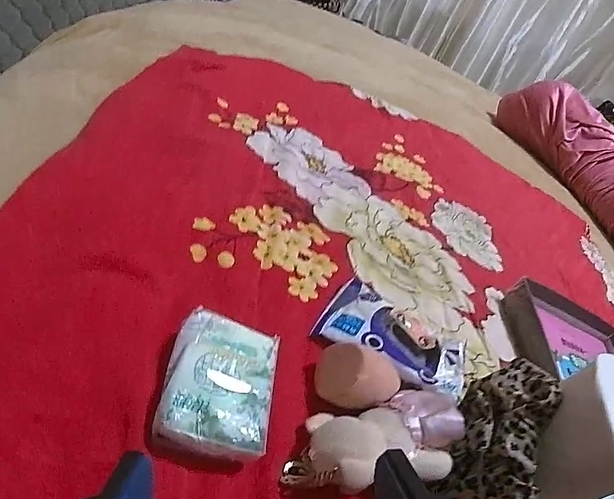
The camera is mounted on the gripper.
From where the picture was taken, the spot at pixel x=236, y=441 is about 0.183m away.
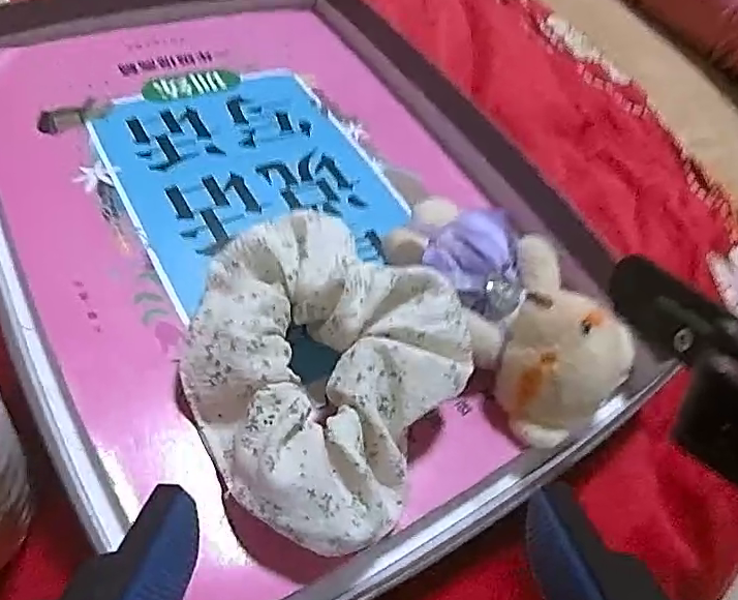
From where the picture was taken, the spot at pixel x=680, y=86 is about 0.489m away.
